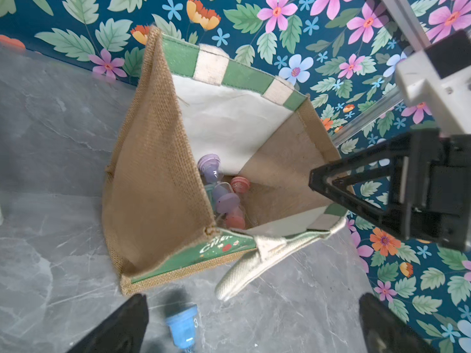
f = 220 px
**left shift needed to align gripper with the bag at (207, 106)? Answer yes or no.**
yes

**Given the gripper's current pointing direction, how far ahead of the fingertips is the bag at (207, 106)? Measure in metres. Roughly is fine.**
0.24 metres

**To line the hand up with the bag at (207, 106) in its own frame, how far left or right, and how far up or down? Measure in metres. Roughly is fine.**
left: 0.07 metres / up: 0.04 metres

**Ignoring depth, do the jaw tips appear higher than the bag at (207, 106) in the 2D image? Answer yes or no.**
no

